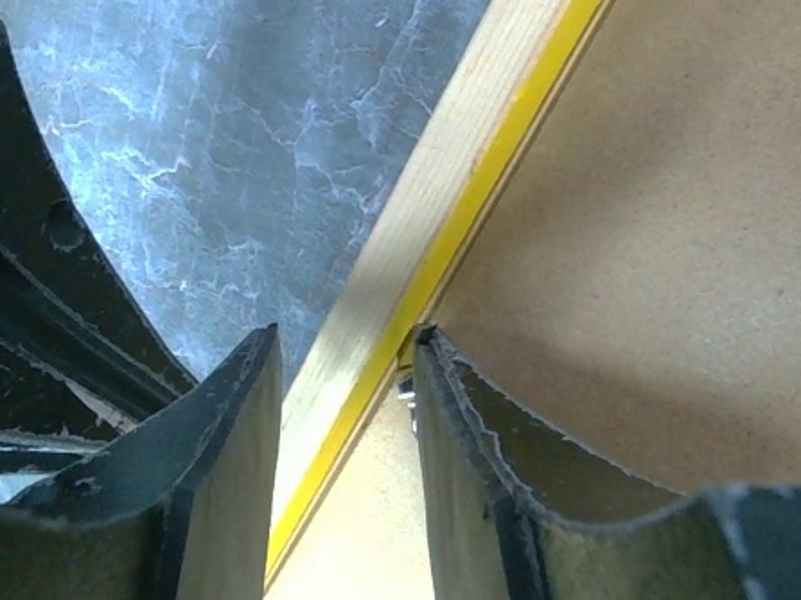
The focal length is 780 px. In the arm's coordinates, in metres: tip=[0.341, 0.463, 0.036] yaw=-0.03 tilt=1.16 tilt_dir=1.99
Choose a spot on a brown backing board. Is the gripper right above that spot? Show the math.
Brown backing board: pixel (785, 288)
Where the gripper would land: (346, 343)
Gap right in the image ~ 0.072 m
Gap up in the image ~ 0.009 m
Image right, in the arm's axes = (cos(yaw), sin(yaw)) = (cos(-0.03), sin(-0.03)) = (1.000, -0.030)
Image up, in the arm's axes = (-sin(yaw), cos(yaw)) = (0.030, 1.000)
Move = gap right * image right + gap up * image up = 0.072 * (1.000, -0.030) + 0.009 * (0.030, 1.000) = (0.072, 0.007) m
Target = tip + move = (0.341, 0.463) + (0.072, 0.007) = (0.413, 0.470) m
Length of the move = sqrt(0.072**2 + 0.007**2) = 0.072 m
Lined up (within 0.02 m)? 0.072 >= 0.02, so no
